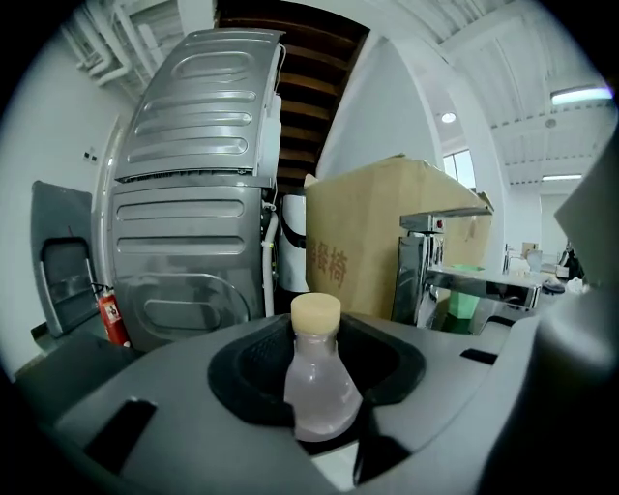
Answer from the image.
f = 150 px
Please tell me the depth of the tap seen at [426, 262] as seen from the camera. I need it in centimeters. Reply in plain English.
Answer:
From the viewpoint of this photo, the tap seen at [426, 262] is 13 cm away.
Please tell me the depth of the point at [308, 139] as seen from the camera. I need it in centimeters. Reply in plain English.
Answer:
From the viewpoint of this photo, the point at [308, 139] is 145 cm away.
Please tell me the depth of the point at [422, 180] as seen from the camera. I need it in centimeters. Reply in plain English.
Answer:
From the viewpoint of this photo, the point at [422, 180] is 19 cm away.
Please tell me the depth of the point at [379, 270] as seen from the camera. I need it in centimeters. Reply in plain English.
Answer:
From the viewpoint of this photo, the point at [379, 270] is 24 cm away.
Please tell me the depth of the point at [318, 217] as seen from the camera. I need it in centimeters. Reply in plain English.
Answer:
From the viewpoint of this photo, the point at [318, 217] is 46 cm away.
Please tell me the depth of the point at [311, 195] as seen from the camera. I need it in centimeters. Reply in plain English.
Answer:
From the viewpoint of this photo, the point at [311, 195] is 51 cm away.
Between the tap seen at [426, 262] and the point at [318, 217], how far is it in centimeters? Reply in plain English.
Answer:
The point at [318, 217] and the tap seen at [426, 262] are 36 cm apart.
